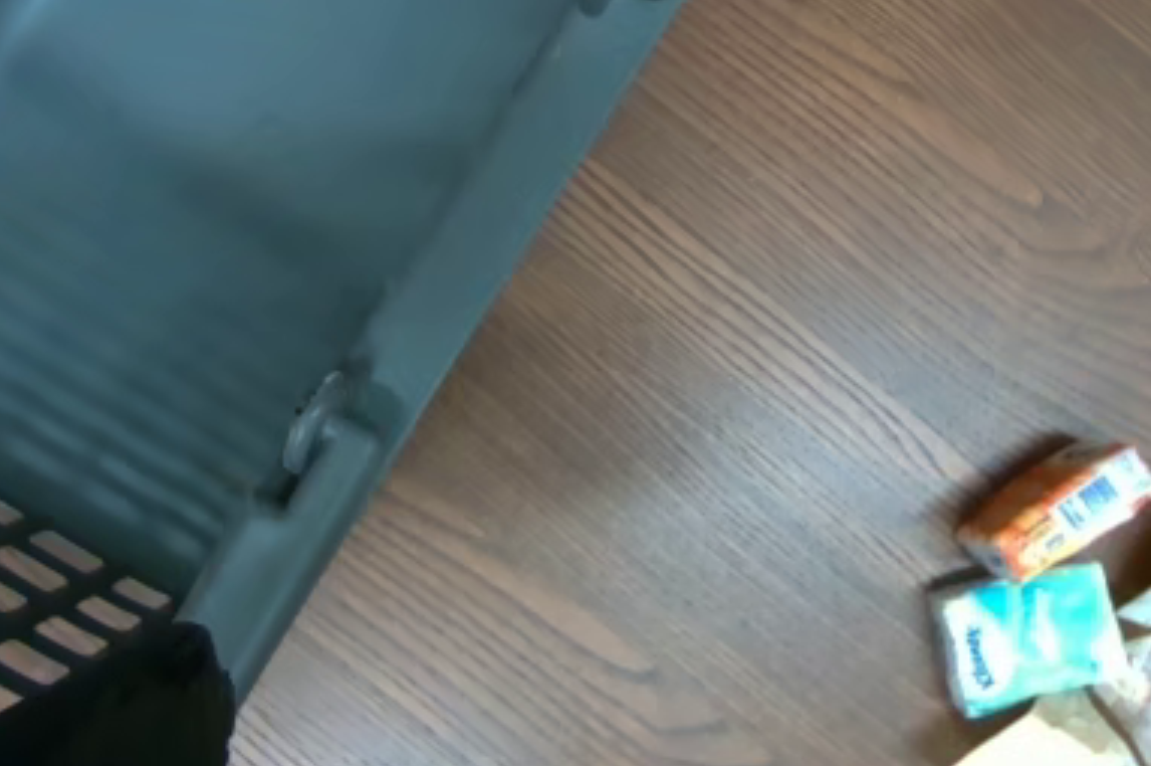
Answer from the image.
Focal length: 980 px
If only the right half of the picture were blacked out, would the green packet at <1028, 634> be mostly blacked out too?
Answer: yes
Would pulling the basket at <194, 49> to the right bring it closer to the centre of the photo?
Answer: yes
